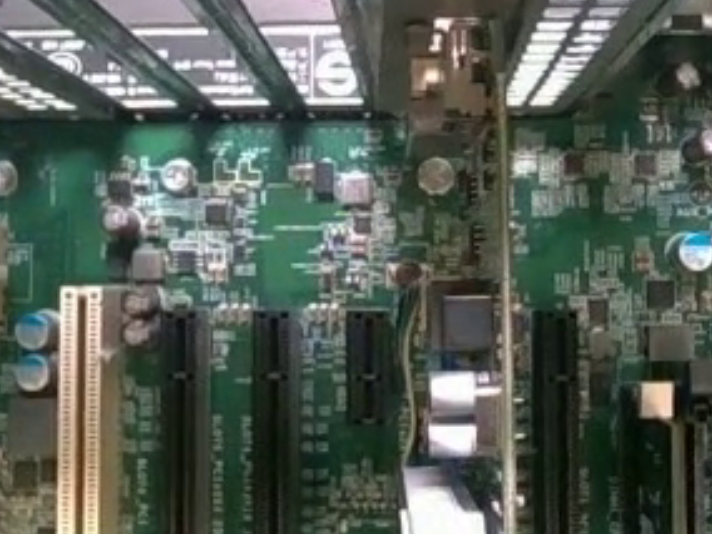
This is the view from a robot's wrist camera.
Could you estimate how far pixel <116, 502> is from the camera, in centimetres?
That's 22.3 centimetres.
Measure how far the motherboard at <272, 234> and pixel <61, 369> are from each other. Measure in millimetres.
Estimated: 54 millimetres.
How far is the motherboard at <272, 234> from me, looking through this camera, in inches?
Its depth is about 8.8 inches.
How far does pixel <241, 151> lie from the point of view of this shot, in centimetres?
Somewhere near 22.5 centimetres.
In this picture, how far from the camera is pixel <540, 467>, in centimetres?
It's about 21.7 centimetres away.
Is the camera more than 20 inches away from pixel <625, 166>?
No.
